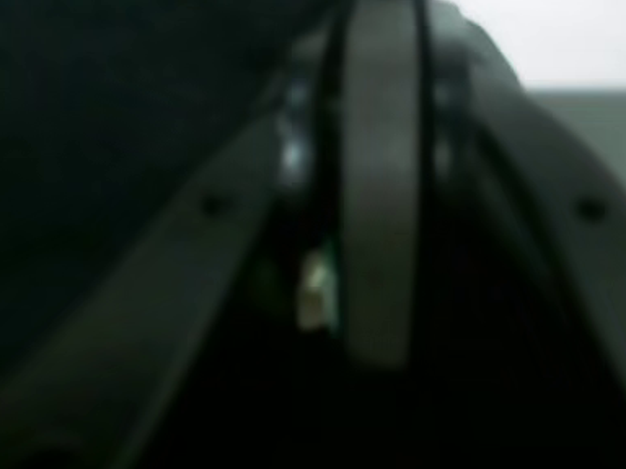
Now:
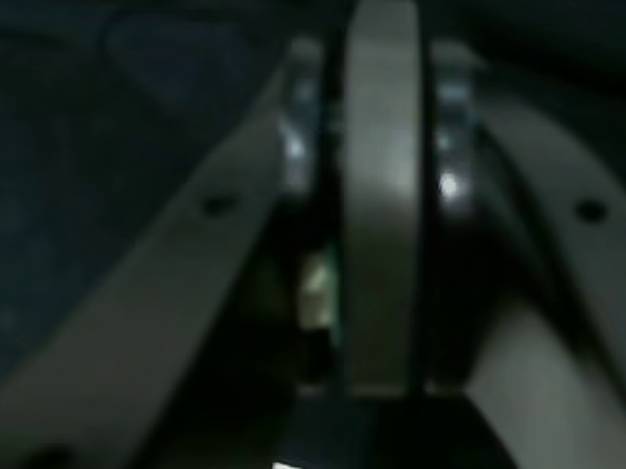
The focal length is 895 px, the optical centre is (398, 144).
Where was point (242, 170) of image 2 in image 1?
on the gripper
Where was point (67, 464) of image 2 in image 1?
on the gripper
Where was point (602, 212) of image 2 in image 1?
on the gripper
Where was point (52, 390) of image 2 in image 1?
on the gripper
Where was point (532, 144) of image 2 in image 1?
on the gripper
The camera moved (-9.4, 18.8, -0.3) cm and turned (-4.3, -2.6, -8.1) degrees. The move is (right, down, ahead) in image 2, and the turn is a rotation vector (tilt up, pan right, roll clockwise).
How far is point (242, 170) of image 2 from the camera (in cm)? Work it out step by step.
Match in image 1: it moves with the camera, so can't triangulate
Estimated depth ~ 9.0 cm
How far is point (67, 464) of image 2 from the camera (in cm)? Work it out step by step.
Match in image 1: it moves with the camera, so can't triangulate
Estimated depth ~ 5.8 cm
